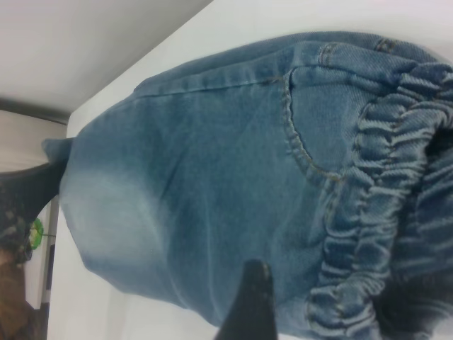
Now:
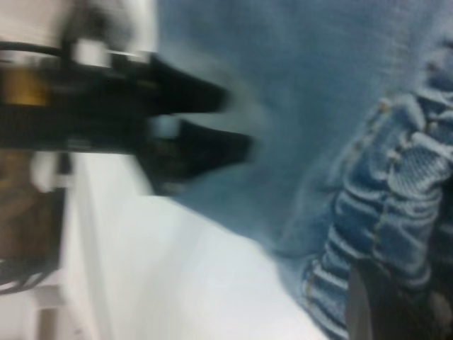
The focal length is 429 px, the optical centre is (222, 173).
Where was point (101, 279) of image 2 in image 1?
out of view
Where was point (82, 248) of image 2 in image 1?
out of view
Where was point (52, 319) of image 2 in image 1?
out of view
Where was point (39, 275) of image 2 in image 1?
out of view
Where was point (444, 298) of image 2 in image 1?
on the gripper
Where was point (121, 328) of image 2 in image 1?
out of view
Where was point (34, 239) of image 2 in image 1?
out of view
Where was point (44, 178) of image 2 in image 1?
[31, 297]
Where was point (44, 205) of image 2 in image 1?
[34, 325]
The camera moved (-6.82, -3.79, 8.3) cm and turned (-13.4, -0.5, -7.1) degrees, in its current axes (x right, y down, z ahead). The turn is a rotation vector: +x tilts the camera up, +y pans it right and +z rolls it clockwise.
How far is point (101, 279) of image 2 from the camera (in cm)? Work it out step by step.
Same point in image 1: out of view, so can't triangulate
Estimated depth ≈ 65.1 cm
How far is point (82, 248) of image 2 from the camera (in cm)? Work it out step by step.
Same point in image 1: out of view, so can't triangulate
Estimated depth ≈ 75.8 cm
